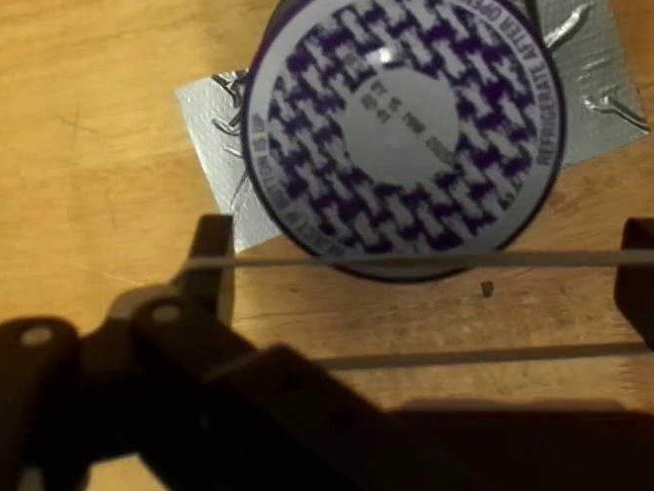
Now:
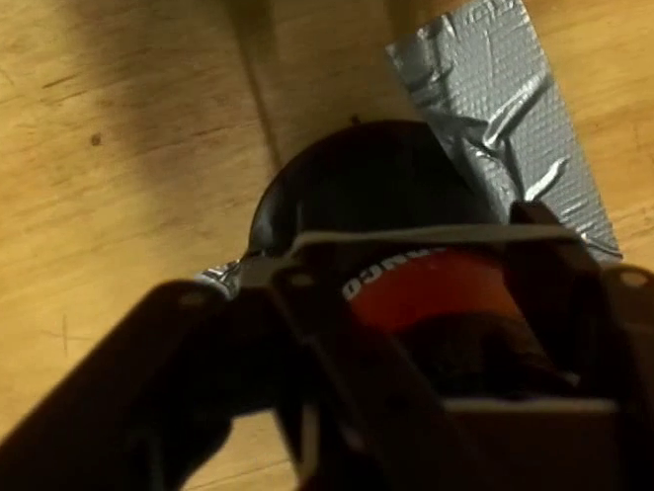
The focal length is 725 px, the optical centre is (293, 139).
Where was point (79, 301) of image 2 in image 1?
[94, 89]
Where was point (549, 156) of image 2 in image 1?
[571, 0]
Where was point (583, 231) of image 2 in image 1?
[606, 93]
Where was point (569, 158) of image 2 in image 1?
[593, 5]
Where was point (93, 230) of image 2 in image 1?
[119, 16]
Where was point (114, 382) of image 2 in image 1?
on the gripper
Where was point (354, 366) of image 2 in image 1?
on the gripper
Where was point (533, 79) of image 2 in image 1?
out of view
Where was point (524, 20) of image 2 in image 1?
out of view
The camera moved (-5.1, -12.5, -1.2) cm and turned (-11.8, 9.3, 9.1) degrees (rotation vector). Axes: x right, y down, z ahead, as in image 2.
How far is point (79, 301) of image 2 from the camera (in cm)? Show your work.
In image 1: (94, 89)
Lens distortion: small
With the camera's turn undone = (94, 89) rotated by (11.8, -9.3, -9.1) degrees = (-67, -27)
Disparity in y = -27 − 301 = -328 px
Pixels from centre = -27 − 139 = -166 px
Depth = (focal length × move down − pixels from centre × move ahead) / disparity = (725 × (-12.5) − (-166) × (-1.2)) / (-328) = (-9062.5 − 199.2) / (-328) = -9261.7 / (-328) = 28.2 cm
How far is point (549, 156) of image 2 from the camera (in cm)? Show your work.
In image 1: (571, 0)
Lens distortion: small
With the camera's turn undone = (571, 0) rotated by (11.8, -9.3, -9.1) degrees = (419, -188)
Disparity in y = -188 − 156 = -344 px
Pixels from centre = -188 − 139 = -327 px
Depth = (focal length × move down − pixels from centre × move ahead) / disparity = (725 × (-12.5) − (-327) × (-1.2)) / (-344) = (-9062.5 − 392.4) / (-344) = -9454.9 / (-344) = 27.5 cm
